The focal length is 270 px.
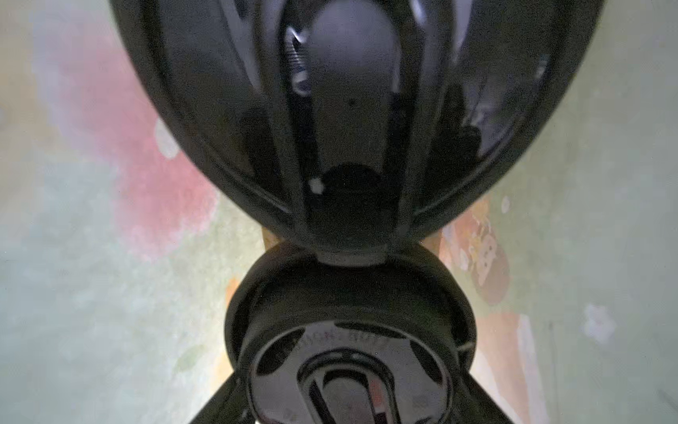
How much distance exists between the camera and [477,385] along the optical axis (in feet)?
0.266

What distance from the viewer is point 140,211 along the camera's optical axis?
6.47 inches

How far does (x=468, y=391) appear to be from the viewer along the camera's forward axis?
0.080 metres

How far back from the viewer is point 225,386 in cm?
7.3

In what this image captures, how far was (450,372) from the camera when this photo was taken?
0.243 ft

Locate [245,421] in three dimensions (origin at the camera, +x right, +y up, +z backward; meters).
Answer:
(-0.023, -0.048, -0.065)

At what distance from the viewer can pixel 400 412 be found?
0.276 ft

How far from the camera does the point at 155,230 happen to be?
0.174m

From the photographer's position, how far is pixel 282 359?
76mm

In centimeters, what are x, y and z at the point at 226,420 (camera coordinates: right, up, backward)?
(-2.8, -4.9, -6.6)

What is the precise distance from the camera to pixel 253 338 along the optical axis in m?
0.073
